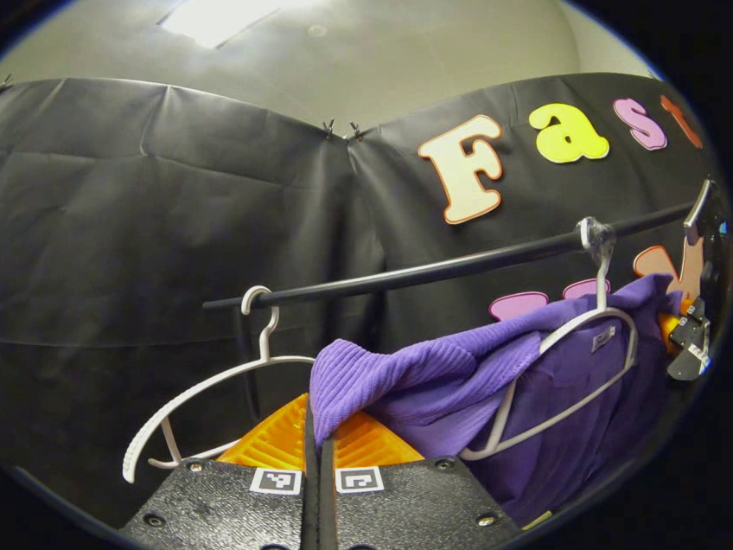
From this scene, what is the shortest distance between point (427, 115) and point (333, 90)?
0.515 m

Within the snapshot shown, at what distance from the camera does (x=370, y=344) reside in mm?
699

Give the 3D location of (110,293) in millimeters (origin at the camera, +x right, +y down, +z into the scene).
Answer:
(-356, 35, 265)

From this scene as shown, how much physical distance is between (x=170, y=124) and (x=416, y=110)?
0.822 metres

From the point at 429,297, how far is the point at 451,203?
0.976 ft

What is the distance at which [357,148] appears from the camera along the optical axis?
3.211ft

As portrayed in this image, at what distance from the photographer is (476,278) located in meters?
0.669

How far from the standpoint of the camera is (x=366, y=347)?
0.685m

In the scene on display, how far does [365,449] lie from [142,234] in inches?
17.61

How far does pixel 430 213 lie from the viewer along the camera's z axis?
76.0 centimetres

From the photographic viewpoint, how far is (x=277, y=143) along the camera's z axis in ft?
2.181

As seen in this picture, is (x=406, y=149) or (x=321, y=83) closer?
(x=406, y=149)

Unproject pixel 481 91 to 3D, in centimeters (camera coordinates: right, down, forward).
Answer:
(43.8, -69.6, 69.3)

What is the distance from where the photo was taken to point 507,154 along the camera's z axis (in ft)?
2.092

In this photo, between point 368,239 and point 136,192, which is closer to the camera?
point 136,192

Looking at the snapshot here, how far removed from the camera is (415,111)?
0.846 m

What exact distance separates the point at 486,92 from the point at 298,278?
3.000 feet

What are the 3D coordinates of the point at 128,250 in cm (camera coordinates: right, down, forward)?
(-35.4, -4.0, 30.1)

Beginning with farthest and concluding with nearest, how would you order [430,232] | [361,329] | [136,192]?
[430,232] > [361,329] > [136,192]

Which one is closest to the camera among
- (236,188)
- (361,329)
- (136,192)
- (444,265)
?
(444,265)

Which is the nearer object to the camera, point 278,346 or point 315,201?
point 278,346

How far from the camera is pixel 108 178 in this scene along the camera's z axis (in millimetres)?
285

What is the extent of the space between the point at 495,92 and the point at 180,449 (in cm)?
130.4
